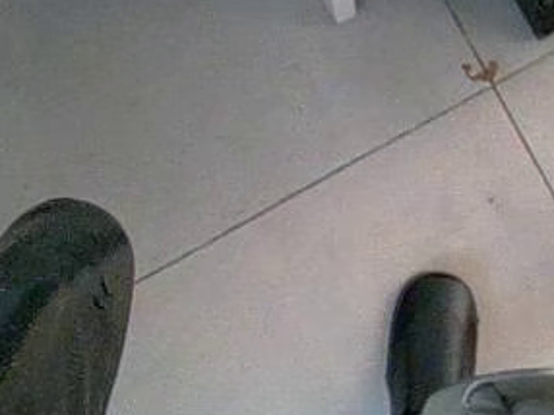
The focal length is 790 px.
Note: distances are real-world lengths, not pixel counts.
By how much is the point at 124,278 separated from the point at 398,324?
56.7 cm

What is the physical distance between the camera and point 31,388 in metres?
0.072

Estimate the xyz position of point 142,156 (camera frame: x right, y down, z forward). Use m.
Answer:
(-0.115, -0.044, 0.689)

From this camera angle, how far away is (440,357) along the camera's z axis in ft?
2.018

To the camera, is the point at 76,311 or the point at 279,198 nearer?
the point at 76,311

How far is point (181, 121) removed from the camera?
2.243ft

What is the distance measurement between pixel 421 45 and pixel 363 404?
30.4cm

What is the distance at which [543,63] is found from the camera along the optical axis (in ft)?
2.092

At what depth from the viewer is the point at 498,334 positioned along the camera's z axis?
0.647 meters

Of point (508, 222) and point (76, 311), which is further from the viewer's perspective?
point (508, 222)

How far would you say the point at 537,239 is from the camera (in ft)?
2.106

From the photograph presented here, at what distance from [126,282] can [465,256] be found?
0.575m

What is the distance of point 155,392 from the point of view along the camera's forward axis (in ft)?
2.244

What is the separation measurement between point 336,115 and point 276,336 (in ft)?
0.635

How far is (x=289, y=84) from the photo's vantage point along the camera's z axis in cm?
66.9

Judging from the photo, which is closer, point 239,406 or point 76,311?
point 76,311

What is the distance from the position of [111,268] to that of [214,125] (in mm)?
588

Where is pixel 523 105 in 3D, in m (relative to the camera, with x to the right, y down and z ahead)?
(0.204, -0.084, 0.641)

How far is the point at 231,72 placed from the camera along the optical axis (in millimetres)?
677

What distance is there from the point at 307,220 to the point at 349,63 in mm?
137

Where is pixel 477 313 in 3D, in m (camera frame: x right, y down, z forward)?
(0.168, 0.088, 0.650)
